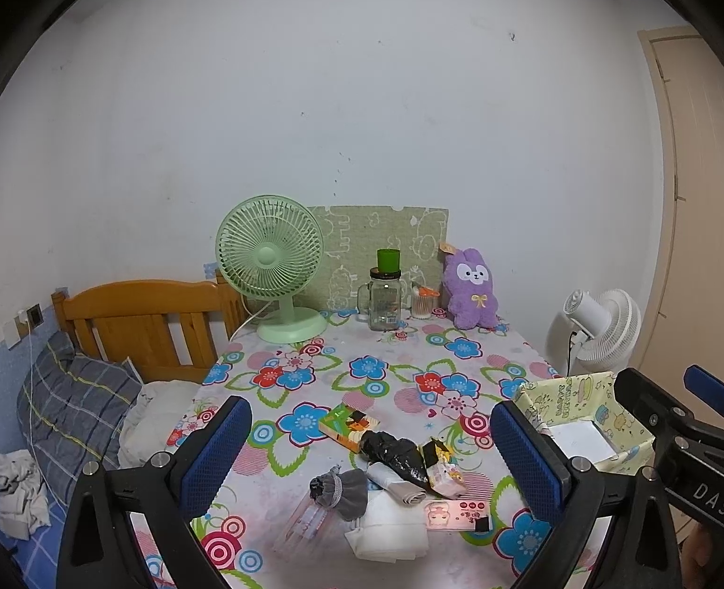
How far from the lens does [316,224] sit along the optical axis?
0.548 meters

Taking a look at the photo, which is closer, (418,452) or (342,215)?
(418,452)

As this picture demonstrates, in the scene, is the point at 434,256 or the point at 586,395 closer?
the point at 586,395

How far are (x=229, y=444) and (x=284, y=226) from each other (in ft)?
1.557

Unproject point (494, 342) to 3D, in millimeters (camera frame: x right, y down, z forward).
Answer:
(309, 109, 622)

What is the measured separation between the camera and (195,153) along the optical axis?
642mm

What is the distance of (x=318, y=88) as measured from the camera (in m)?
0.614

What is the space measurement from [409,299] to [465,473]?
0.558m

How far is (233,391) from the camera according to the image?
0.466 m

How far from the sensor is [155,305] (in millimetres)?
740

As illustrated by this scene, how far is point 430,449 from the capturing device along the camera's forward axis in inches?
11.81

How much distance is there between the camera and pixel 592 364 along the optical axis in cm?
67.1

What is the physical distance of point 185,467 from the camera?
61 mm

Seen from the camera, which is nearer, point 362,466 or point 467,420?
point 362,466

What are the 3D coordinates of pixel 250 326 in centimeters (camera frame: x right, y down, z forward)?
(-29.4, 8.0, 72.3)

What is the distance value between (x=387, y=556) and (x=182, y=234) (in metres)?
0.868

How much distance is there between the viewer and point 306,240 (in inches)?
21.32

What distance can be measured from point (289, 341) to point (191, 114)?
0.701 metres

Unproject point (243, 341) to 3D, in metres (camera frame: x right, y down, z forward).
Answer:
(-0.282, 0.108, 0.641)

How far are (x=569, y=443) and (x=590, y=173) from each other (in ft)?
2.908

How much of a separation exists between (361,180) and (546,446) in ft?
2.396

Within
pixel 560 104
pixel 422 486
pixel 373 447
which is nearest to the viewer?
pixel 422 486

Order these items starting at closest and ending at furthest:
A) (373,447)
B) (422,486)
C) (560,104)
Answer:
(422,486), (373,447), (560,104)
